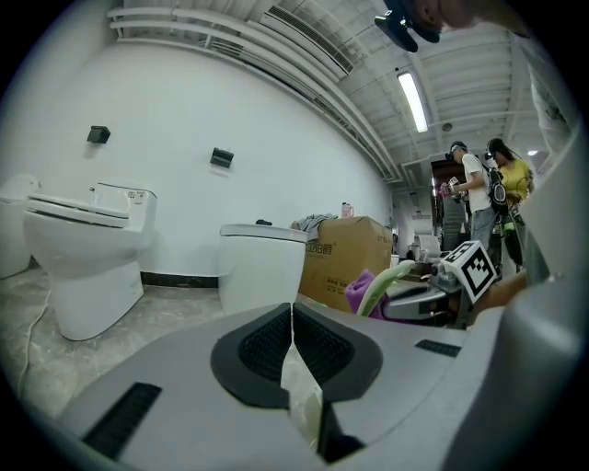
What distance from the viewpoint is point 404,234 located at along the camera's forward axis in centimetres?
472.2

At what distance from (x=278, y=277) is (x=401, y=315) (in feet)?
1.347

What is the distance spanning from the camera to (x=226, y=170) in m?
1.036

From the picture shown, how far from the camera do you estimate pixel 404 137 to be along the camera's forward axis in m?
1.991

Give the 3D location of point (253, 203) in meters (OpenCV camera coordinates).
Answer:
(-0.333, -0.306, 1.186)

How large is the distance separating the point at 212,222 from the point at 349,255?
1026 millimetres

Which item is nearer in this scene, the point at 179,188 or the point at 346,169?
the point at 179,188

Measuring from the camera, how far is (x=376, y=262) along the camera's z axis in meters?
0.849

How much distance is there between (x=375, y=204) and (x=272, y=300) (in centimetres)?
310.0

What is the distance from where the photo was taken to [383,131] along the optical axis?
203.2 centimetres

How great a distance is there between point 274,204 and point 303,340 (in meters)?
1.293

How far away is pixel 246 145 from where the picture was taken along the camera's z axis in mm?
1115

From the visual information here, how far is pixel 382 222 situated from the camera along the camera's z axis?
3026 mm

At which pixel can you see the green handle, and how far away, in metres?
(390,281), 0.146 metres

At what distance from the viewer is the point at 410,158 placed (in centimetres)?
240.0

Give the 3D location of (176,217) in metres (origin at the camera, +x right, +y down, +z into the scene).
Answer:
(-0.831, -0.150, 0.833)

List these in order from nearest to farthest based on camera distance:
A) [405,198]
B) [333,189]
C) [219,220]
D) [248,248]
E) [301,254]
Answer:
1. [248,248]
2. [301,254]
3. [219,220]
4. [333,189]
5. [405,198]

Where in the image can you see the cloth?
[362,293]

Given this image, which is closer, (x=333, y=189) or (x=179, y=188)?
(x=179, y=188)
